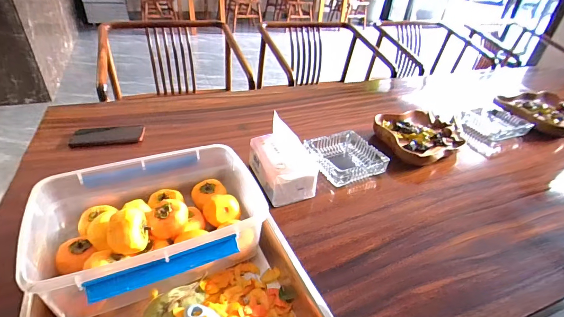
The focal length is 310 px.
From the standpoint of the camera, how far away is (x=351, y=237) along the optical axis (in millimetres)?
564

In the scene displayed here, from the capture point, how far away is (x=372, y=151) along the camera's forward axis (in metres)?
0.75

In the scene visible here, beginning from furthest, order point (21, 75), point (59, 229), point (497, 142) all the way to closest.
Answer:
point (21, 75)
point (497, 142)
point (59, 229)

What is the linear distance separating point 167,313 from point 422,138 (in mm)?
729

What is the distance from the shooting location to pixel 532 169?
2.796 ft

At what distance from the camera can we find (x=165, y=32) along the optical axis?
1.56 metres

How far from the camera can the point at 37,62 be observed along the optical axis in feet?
7.30

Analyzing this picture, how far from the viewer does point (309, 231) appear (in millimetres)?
576

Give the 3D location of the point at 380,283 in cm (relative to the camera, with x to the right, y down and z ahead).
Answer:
(15.8, 20.0, 49.4)

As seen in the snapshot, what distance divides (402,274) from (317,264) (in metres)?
0.14

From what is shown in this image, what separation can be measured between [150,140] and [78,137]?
16.6 cm

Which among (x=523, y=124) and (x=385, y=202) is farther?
(x=523, y=124)

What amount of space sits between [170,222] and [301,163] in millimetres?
271

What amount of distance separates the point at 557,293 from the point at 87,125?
1.04m

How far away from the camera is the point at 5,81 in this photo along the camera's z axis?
2.16 m

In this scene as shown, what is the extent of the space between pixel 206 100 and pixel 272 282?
74.2cm

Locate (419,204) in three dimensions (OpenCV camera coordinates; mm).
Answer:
(294, 99, 659)

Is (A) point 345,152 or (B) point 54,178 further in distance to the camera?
(A) point 345,152

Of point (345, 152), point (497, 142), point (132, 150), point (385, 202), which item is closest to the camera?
point (385, 202)

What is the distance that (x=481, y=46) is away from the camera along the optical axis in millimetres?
2312

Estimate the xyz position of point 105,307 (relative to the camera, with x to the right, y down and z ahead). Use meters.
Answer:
(-0.235, 0.198, 0.411)

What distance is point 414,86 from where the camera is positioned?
103.29 inches

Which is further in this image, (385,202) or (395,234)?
(385,202)
